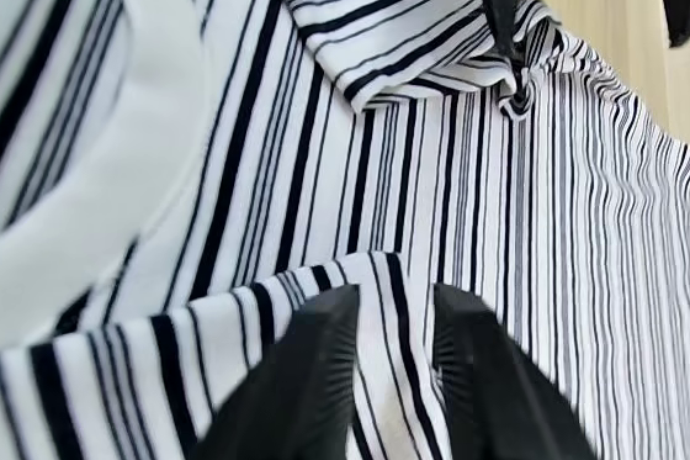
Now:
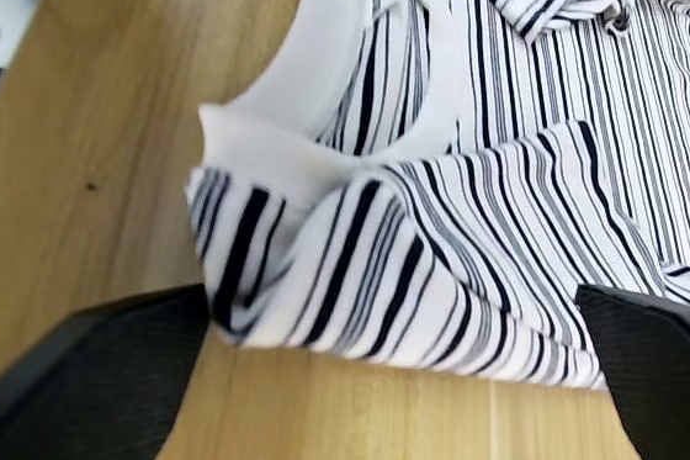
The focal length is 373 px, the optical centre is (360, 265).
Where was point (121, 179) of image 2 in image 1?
out of view
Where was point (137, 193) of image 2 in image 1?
out of view
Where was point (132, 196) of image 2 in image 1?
out of view
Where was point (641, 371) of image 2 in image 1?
on the gripper
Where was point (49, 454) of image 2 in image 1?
on the gripper
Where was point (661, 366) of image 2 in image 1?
on the gripper
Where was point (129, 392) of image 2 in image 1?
on the gripper
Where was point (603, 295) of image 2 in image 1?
on the gripper
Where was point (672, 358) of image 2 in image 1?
on the gripper
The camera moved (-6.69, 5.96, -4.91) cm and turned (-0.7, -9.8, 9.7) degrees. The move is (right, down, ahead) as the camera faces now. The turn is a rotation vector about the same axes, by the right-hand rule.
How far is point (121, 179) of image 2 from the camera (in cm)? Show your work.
Match in image 1: out of view, so can't triangulate
Depth: about 10.6 cm
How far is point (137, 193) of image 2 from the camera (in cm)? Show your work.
Match in image 1: out of view, so can't triangulate
Depth: about 10.6 cm
